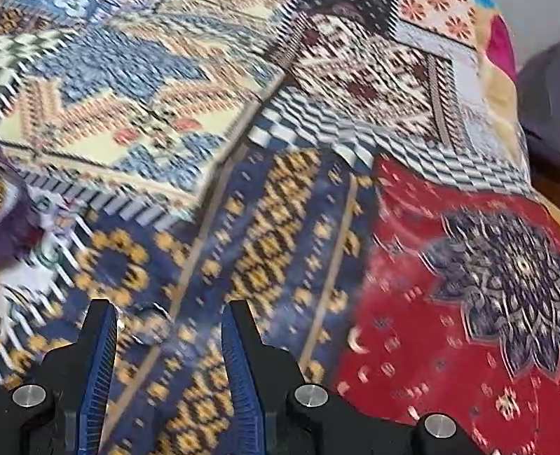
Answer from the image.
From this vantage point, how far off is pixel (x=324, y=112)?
38.0 centimeters
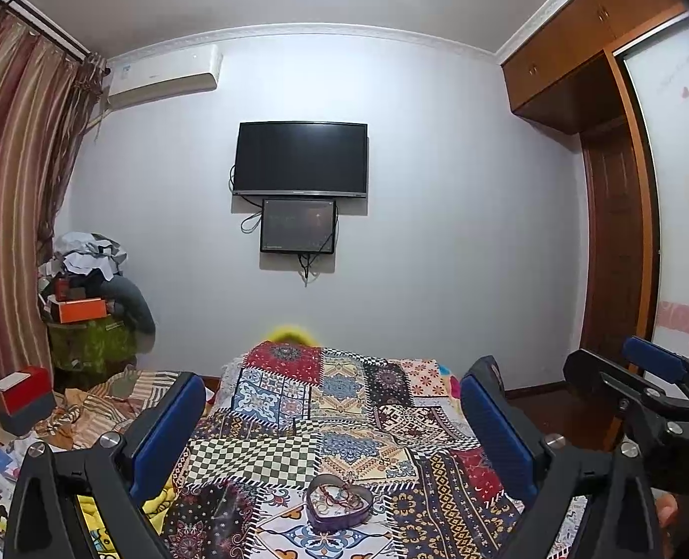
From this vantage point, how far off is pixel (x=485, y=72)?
170.2 centimeters
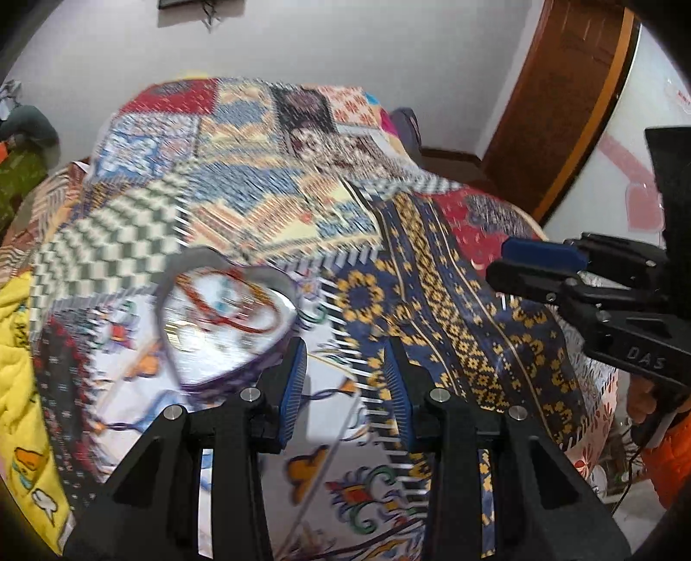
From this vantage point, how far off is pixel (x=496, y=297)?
22.5 centimeters
